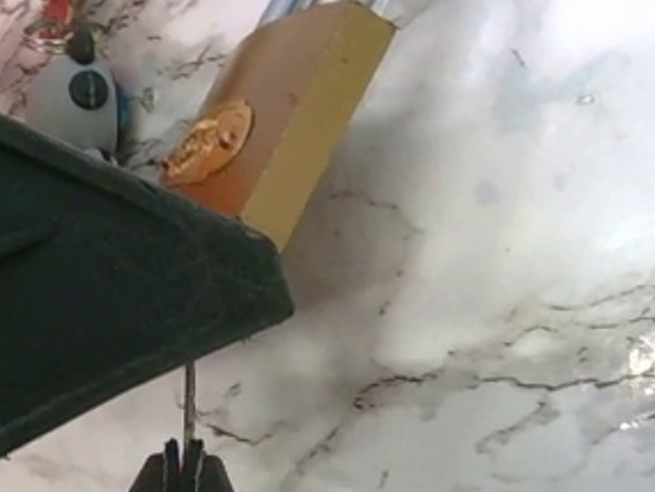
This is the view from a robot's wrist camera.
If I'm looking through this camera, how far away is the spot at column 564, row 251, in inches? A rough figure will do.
approximately 6 in
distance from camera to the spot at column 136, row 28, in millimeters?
approximately 238 mm
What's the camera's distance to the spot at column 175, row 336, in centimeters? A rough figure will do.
approximately 12 cm
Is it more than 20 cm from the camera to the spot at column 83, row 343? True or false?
false
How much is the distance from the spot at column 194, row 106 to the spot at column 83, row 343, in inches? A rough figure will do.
approximately 4 in
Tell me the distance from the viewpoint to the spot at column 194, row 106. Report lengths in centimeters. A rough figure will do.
approximately 22 cm
